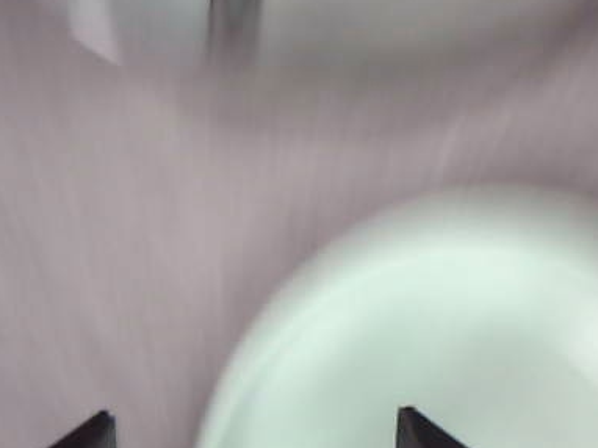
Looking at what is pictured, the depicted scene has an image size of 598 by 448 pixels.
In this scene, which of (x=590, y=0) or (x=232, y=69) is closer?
(x=232, y=69)

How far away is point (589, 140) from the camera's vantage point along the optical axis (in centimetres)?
26.3

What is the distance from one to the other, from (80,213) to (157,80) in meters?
0.049

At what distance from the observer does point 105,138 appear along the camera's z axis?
0.731 feet

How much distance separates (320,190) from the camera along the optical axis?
23.7 cm

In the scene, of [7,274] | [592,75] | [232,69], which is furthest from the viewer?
[592,75]

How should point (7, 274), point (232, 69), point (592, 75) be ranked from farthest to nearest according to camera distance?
point (592, 75), point (232, 69), point (7, 274)

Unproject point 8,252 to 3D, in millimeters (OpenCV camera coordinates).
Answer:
(-89, 9, 213)

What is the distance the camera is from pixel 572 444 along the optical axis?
0.248 m

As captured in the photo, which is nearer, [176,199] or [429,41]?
[176,199]

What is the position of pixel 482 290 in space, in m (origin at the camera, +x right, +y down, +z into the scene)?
(0.061, 0.022, 0.239)

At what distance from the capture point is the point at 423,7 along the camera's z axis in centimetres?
22.5

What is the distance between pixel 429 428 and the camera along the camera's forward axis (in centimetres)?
11.7

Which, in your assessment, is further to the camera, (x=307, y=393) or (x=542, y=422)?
(x=542, y=422)

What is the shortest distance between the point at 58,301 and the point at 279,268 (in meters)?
0.071

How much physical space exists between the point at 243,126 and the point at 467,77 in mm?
81

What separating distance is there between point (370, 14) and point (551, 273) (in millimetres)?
104

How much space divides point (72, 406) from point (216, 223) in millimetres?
73

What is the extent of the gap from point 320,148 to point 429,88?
44 mm

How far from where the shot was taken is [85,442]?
10.7 cm

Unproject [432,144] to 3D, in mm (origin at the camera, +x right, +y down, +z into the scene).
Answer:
(46, -27, 248)

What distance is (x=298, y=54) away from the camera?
0.778 ft

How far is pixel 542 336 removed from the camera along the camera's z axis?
24.7 centimetres
